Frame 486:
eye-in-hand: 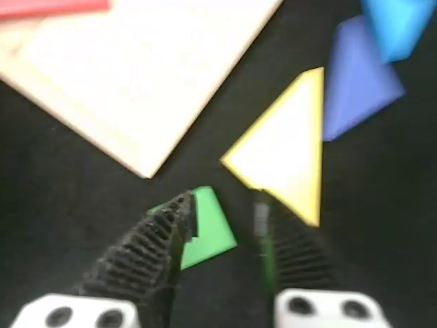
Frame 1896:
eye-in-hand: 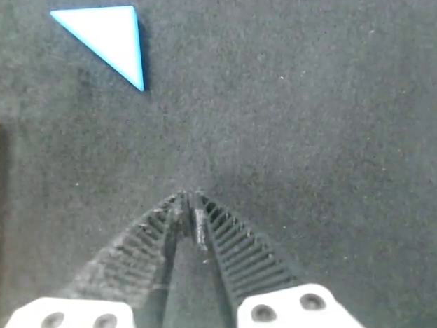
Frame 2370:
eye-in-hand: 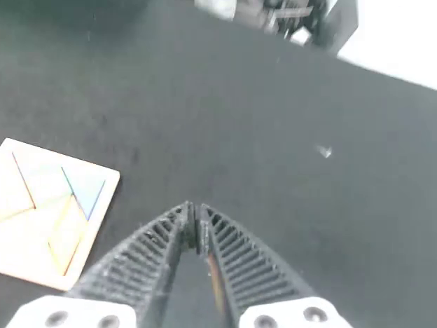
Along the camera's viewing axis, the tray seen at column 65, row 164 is 32.8 centimeters out.
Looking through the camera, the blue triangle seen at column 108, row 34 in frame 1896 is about 13.4 centimeters away.
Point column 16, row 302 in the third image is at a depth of 27.4 centimeters.
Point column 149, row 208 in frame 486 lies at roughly 17.5 centimeters from the camera.
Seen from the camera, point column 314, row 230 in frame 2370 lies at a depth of 35.7 centimeters.
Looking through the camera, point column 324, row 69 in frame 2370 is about 45.5 centimeters away.
